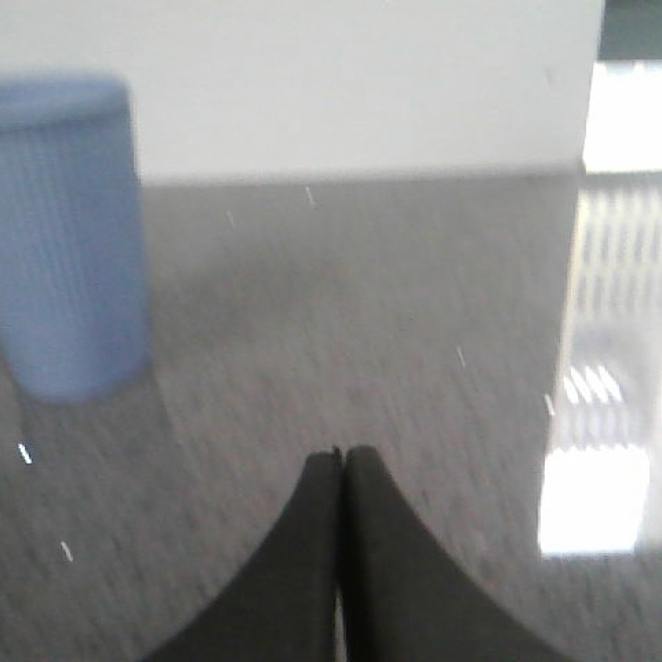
Question: In image terms, is the pale blue cup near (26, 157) left of the end effector?
Options: No | Yes
Answer: Yes

Question: To aim straight at the pale blue cup, how far up or down in the tool frame should the gripper travel?
Options: 1.6 inches up | 1.6 inches down
Answer: 1.6 inches up

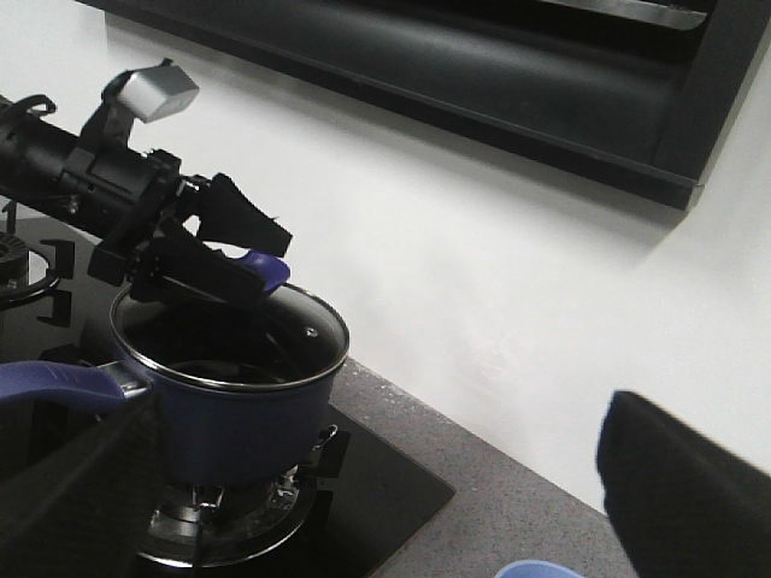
Question: In image terms, is the dark range hood left of the end effector?
Options: No | Yes
Answer: No

Question: To aim straight at the dark range hood, how far up or down in the tool frame should the gripper travel?
Options: 1.6 inches up | 1.6 inches down
Answer: 1.6 inches up

